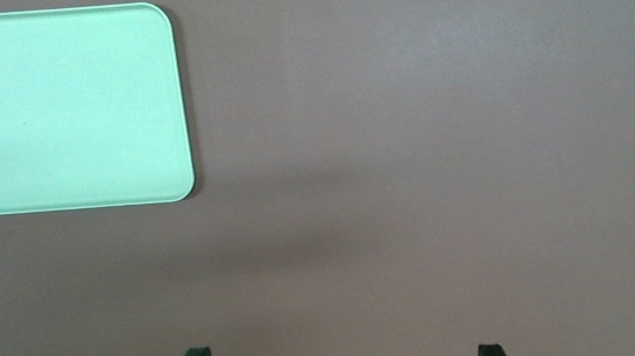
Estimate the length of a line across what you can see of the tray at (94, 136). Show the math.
True span ≈ 26.9 cm
Edge pixels: (83, 7), (98, 206)
Span in pixels = √((98 − 83)² + (206 − 7)²) = 200 px
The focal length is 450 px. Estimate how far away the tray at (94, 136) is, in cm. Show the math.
Distance from the camera = focal length × true span / span in pixels = 450 × 26.9 / 200 = 60.5 cm
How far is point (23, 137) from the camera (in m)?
0.61
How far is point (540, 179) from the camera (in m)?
0.64
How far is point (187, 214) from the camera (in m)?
0.64
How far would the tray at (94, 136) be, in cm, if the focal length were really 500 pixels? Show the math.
Distance from the camera = focal length × true span / span in pixels = 500 × 26.9 / 200 = 67.2 cm
